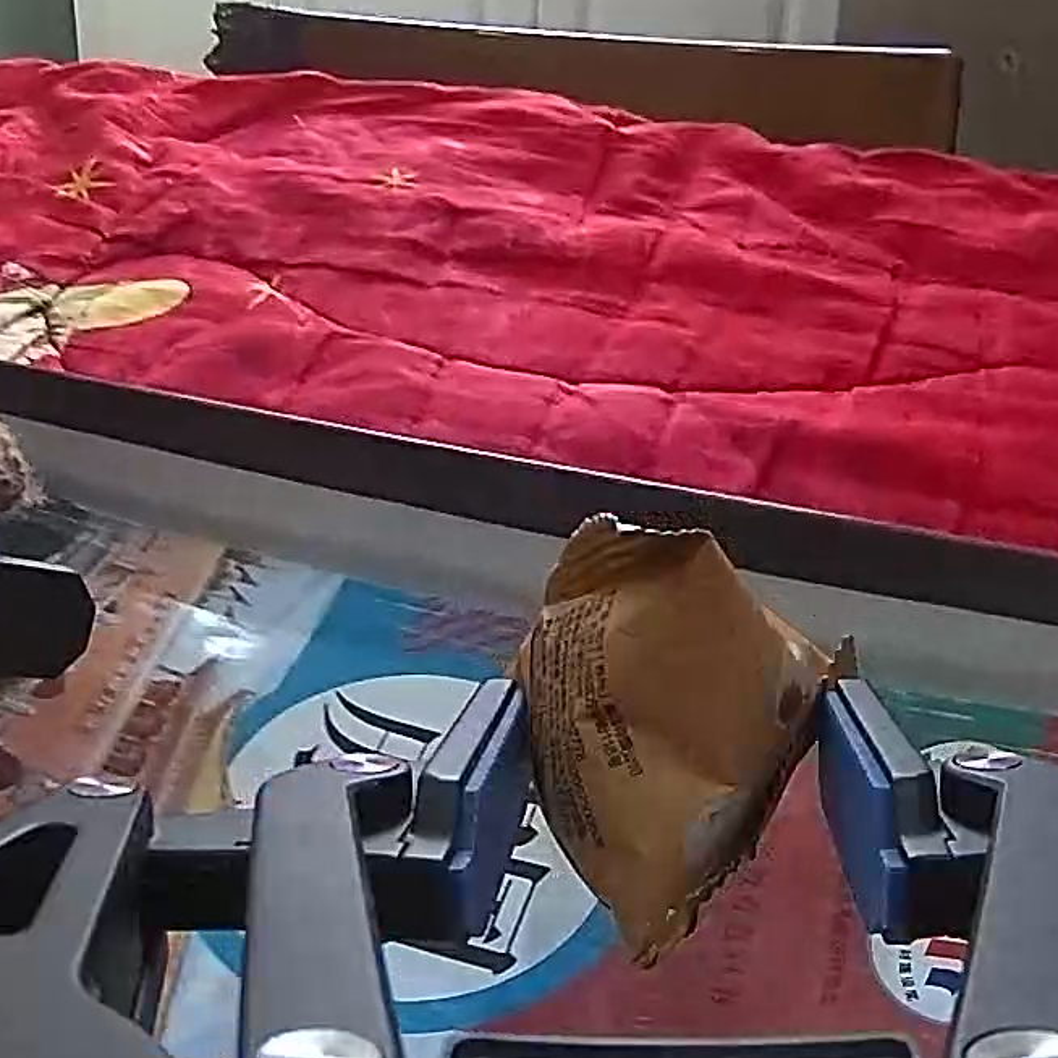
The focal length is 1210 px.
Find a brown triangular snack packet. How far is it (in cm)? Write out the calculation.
Pixel: (672, 694)
Opposite edges: (515, 664), (776, 800)
Size in the image = √((776 − 515)² + (800 − 664)²) = 294 px
Real size ≈ 3.2 cm
Distance = focal length × real size / size in the image = 1210 × 3.2 / 294 = 13.2 cm
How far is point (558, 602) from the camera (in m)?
0.130
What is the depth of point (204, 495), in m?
0.255
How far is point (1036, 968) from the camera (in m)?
0.065
